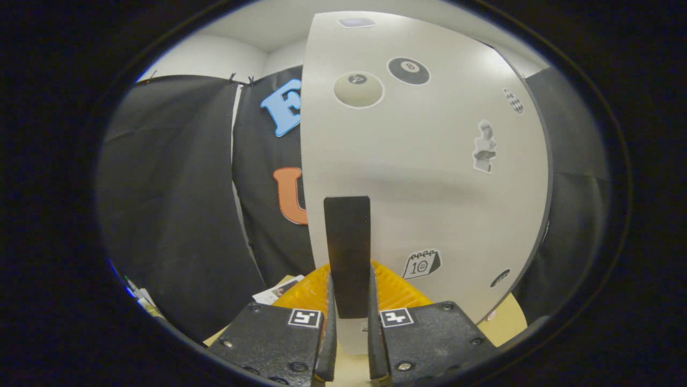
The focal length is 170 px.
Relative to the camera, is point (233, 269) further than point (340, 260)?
Yes

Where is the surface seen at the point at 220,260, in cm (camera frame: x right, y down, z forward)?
(-70.7, 41.4, 68.4)

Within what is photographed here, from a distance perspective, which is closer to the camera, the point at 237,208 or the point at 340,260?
the point at 340,260

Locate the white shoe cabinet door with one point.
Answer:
(429,177)

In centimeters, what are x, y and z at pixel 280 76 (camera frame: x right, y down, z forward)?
(-42.4, -85.0, 76.3)

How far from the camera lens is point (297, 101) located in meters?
0.757

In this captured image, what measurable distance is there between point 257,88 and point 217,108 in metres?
0.305

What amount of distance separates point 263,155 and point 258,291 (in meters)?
0.950

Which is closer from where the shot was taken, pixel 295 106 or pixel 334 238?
pixel 334 238

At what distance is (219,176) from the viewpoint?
73.4 centimetres

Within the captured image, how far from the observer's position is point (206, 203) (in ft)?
2.191

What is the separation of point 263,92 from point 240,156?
19.06 inches

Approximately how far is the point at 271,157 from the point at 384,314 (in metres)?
0.876

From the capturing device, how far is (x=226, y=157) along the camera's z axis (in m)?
0.774

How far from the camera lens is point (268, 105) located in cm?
78.3

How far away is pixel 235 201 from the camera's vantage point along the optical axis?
833 mm

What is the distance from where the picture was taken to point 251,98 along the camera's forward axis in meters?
0.801

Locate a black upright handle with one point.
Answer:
(347, 242)

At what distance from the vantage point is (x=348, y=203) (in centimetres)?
12.8
